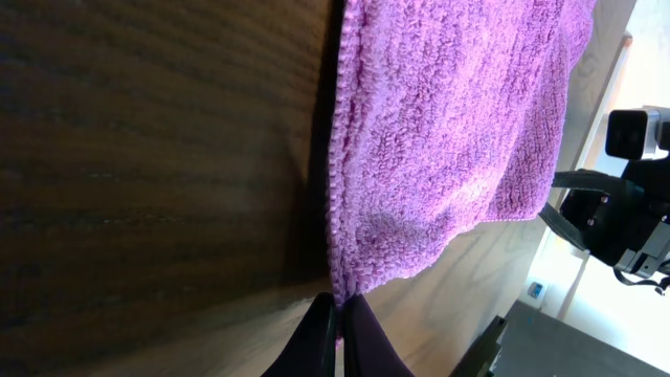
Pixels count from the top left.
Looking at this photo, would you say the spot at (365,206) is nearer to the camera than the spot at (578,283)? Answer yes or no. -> Yes.
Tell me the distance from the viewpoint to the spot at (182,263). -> Somewhere near 6.5 centimetres.
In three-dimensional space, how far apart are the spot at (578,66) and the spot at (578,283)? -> Somewhere around 314.7 centimetres.
